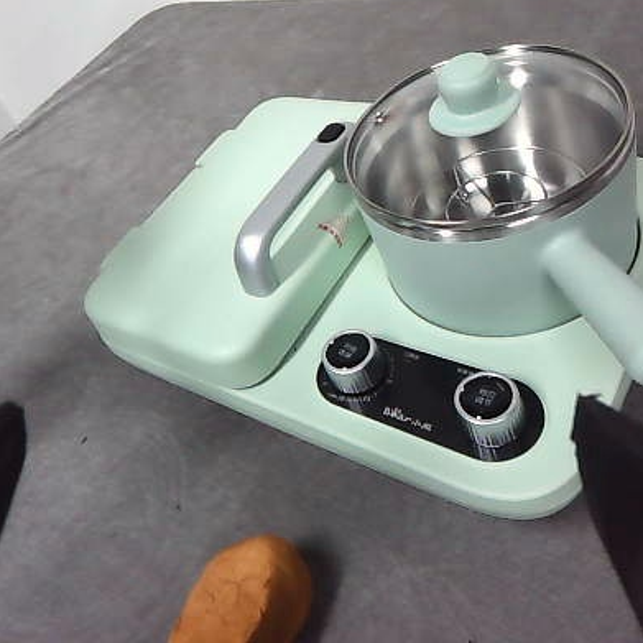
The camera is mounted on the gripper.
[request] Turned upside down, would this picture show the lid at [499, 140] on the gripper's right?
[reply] no
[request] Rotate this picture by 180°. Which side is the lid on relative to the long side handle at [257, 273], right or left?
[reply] left
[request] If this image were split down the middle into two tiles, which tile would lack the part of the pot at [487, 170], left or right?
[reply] left
